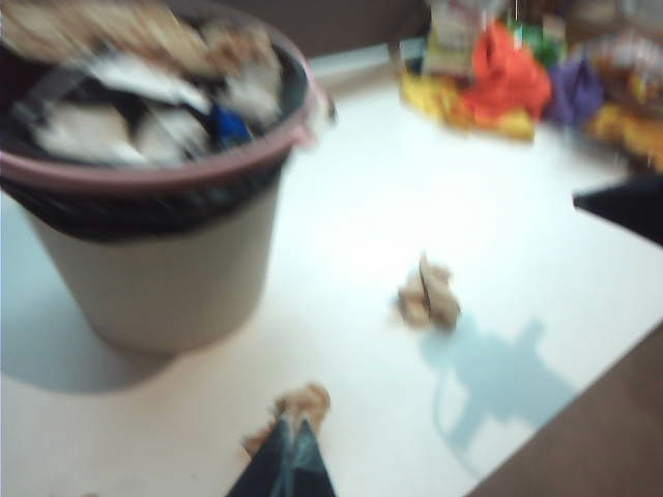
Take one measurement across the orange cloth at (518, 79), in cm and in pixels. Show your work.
Real span ≈ 15.1 cm
Opposite edges: (473, 68), (551, 88)
Span in the image = √((551 − 473)² + (88 − 68)²) = 81 px
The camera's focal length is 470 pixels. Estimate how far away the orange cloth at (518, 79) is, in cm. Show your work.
Depth = focal length × real span ÷ span in the image = 470 × 15.1 ÷ 81 = 87.6 cm
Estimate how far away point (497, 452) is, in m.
0.445
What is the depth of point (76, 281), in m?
0.379
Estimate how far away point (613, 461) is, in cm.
122.8
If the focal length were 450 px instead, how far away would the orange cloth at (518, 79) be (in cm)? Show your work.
Depth = focal length × real span ÷ span in the image = 450 × 15.1 ÷ 81 = 83.9 cm
